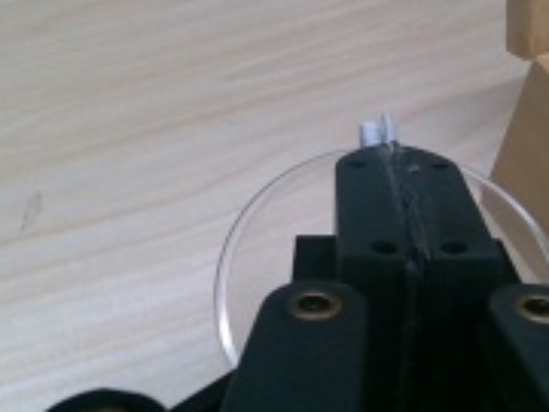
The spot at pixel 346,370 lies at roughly 2.5 in from the camera.
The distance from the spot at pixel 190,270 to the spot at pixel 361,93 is 4.4 in.
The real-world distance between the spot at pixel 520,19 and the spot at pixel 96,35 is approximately 8.1 in.
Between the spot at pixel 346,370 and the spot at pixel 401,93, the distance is 9.6 in.
